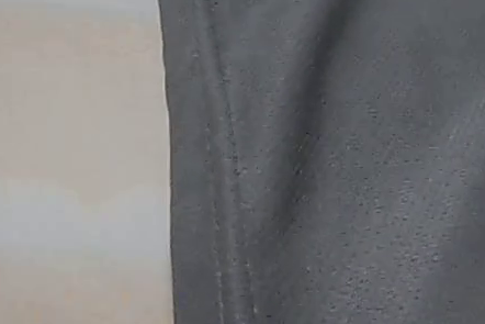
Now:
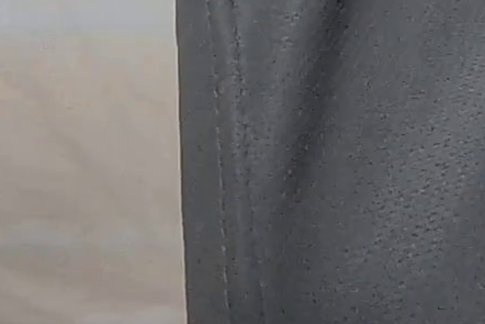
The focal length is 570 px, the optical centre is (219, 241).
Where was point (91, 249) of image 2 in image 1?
out of view
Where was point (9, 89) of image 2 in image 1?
out of view
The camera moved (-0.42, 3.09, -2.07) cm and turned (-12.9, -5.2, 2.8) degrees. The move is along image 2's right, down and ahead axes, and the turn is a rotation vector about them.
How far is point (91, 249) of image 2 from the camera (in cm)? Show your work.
In image 1: out of view, so can't triangulate
Depth ≈ 19.1 cm
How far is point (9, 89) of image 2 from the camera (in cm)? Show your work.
In image 1: out of view, so can't triangulate
Depth ≈ 14.1 cm
